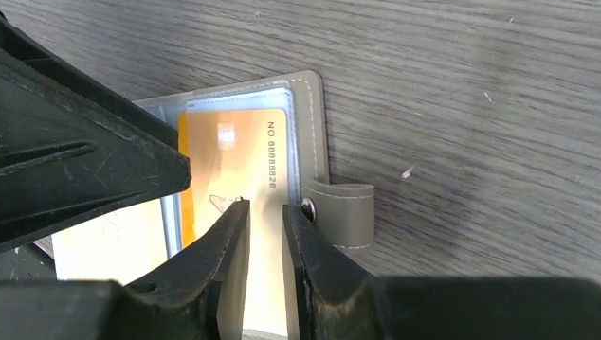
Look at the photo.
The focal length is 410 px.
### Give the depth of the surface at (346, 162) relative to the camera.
I'd estimate 14.6 cm.

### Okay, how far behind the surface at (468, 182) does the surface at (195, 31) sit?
4.0 cm, approximately.

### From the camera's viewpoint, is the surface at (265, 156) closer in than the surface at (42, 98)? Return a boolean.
False

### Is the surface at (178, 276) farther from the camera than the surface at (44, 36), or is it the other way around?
The surface at (44, 36) is deeper.

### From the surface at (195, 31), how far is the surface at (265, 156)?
Roughly 6.3 cm in a straight line.

